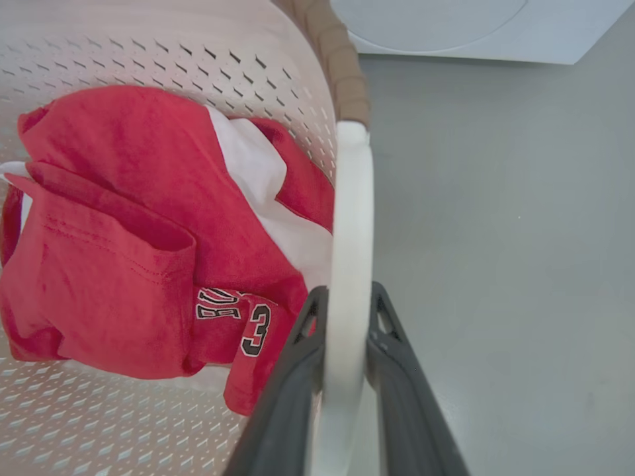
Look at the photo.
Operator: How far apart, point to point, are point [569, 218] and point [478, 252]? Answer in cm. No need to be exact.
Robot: 6 centimeters
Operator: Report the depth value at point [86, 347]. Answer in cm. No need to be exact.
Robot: 18 centimeters
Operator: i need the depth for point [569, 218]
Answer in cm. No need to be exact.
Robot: 20 centimeters
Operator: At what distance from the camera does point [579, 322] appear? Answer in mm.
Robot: 193 millimeters
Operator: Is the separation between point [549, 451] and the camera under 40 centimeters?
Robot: Yes
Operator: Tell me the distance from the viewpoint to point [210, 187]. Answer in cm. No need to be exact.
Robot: 17 centimeters
